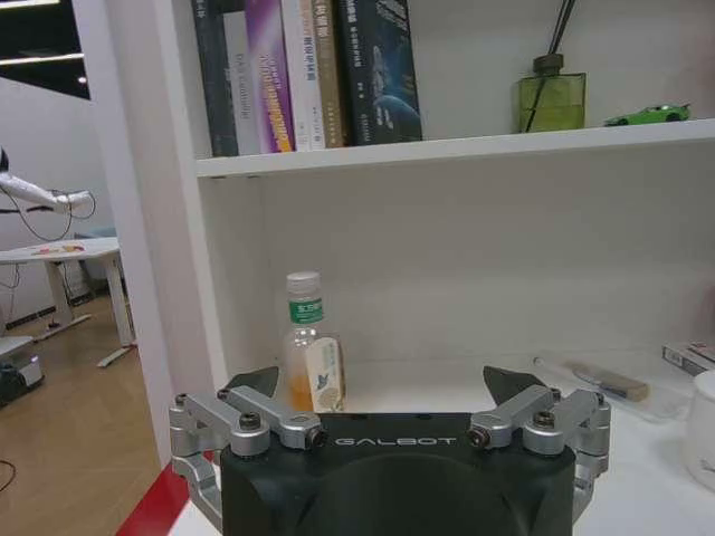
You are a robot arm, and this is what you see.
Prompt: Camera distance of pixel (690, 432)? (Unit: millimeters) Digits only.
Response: 429

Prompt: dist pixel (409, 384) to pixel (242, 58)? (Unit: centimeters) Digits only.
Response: 49.8

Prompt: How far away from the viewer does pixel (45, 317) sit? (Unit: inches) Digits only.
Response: 155.2

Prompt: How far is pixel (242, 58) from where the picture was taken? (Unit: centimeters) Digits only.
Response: 51.8

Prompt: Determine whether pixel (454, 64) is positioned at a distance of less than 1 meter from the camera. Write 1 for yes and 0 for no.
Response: 1

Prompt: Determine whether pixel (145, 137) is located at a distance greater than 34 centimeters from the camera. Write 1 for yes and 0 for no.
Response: 1

